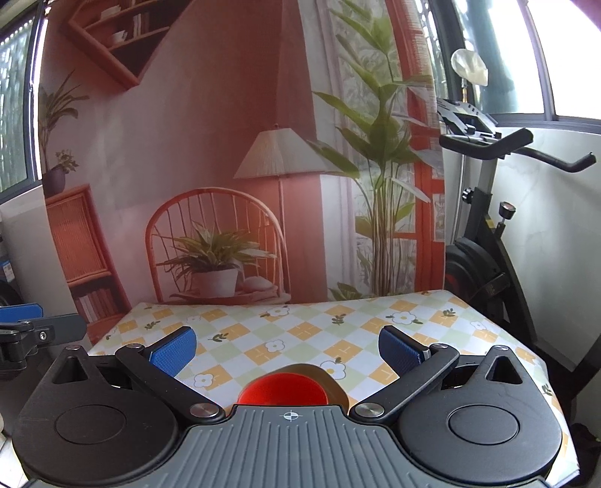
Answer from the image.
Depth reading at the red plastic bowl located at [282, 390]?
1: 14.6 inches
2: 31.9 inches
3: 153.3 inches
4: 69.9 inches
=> 1
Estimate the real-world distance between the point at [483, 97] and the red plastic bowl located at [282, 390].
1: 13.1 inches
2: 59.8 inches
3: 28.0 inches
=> 2
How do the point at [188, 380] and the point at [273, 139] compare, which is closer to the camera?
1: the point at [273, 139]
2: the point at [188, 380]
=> 2
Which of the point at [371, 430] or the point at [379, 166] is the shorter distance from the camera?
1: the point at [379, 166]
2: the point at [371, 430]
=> 2
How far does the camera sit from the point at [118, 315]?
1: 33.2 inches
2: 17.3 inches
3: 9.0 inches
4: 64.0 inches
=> 1
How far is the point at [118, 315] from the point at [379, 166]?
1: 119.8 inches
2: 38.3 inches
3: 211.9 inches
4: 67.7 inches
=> 2
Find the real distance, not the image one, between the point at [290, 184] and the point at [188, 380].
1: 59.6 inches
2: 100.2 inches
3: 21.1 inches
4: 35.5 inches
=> 3
